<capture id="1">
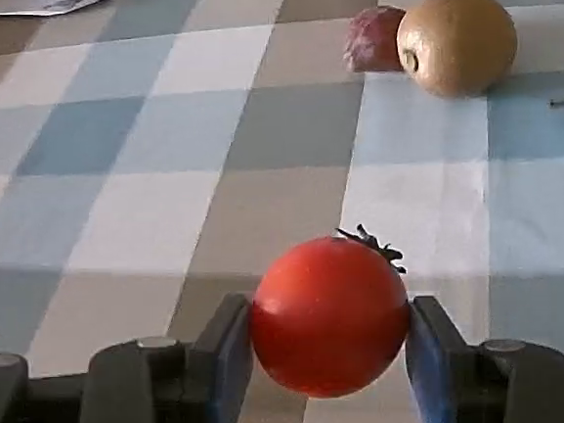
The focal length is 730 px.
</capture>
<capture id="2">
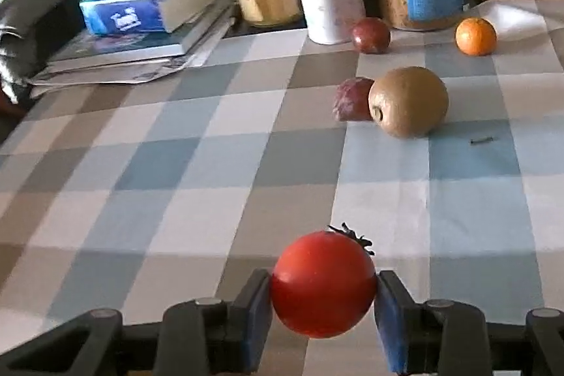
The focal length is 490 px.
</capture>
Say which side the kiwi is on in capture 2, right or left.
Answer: right
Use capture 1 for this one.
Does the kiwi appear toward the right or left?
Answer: right
